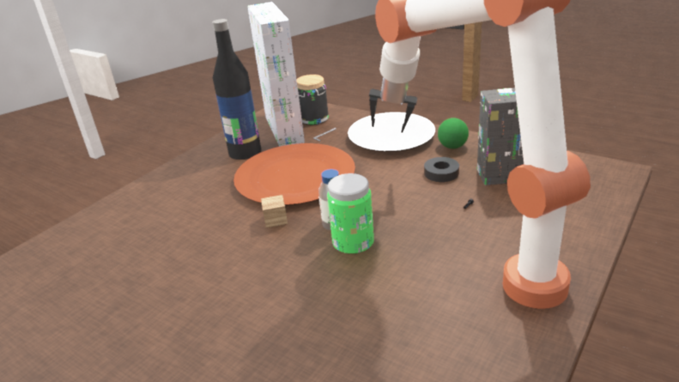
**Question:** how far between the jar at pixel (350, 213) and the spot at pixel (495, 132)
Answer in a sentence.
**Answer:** The estimated distance from the spot at pixel (495, 132) to the jar at pixel (350, 213) is 33.3 centimetres.

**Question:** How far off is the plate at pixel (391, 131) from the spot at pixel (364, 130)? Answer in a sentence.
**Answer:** Between the spot at pixel (364, 130) and the plate at pixel (391, 131), the distance is 6.3 centimetres.

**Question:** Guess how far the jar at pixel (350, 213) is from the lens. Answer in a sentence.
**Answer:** In camera coordinates, the jar at pixel (350, 213) has a depth of 87.3 centimetres.

